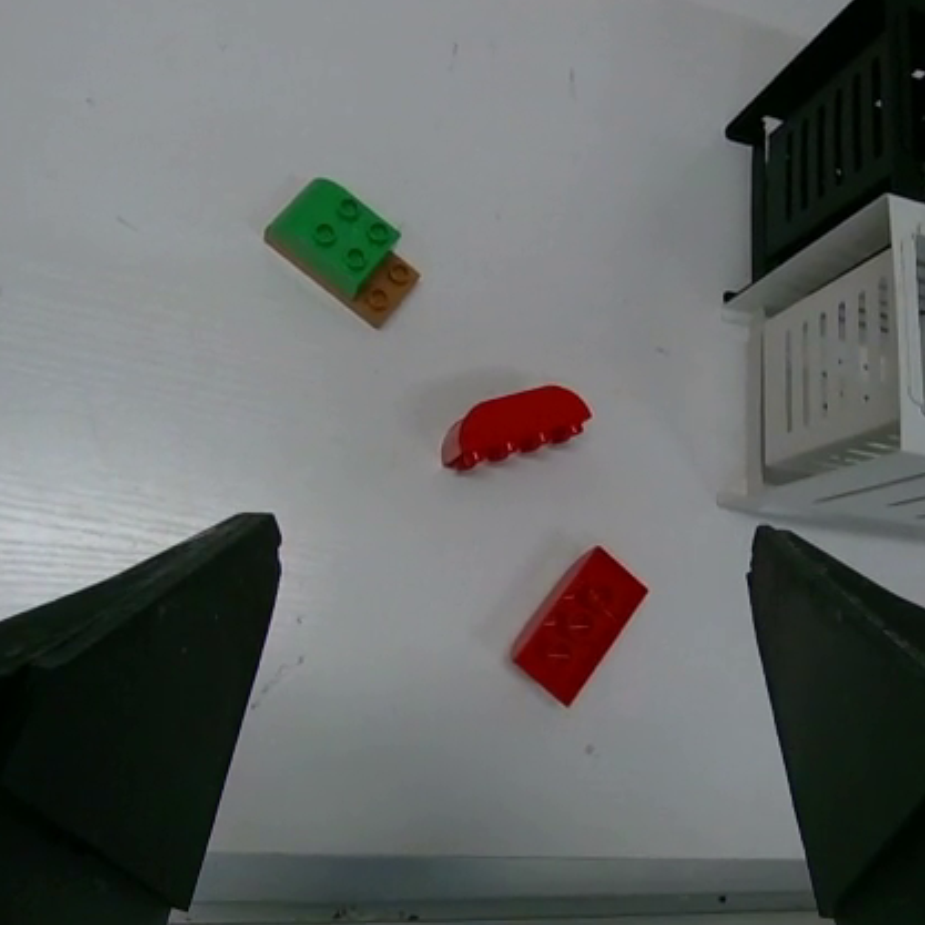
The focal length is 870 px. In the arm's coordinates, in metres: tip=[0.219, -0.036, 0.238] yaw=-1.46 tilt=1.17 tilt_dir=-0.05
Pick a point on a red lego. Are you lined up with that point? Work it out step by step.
Red lego: at (595, 600)
Going straight down, the gripper lands at: (331, 615)
Offset right in the image ≈ 0.109 m
Offset up in the image ≈ 0.010 m
Image right, in the arm's axes = (cos(yaw), sin(yaw)) = (cos(-1.46), sin(-1.46)) = (0.111, -0.994)
Image up, in the arm's axes = (-sin(yaw), cos(yaw)) = (0.994, 0.111)
Move = offset right · image right + offset up · image up = 0.109 · (0.111, -0.994) + 0.010 · (0.994, 0.111) = (0.022, -0.107) m
New position = tip + move = (0.219, -0.036) + (0.022, -0.107) = (0.241, -0.143) m
Length of the move = √(0.022² + (-0.107)²) = 0.109 m
Lined up (within 0.02 m)? 0.109 ≥ 0.02, so no
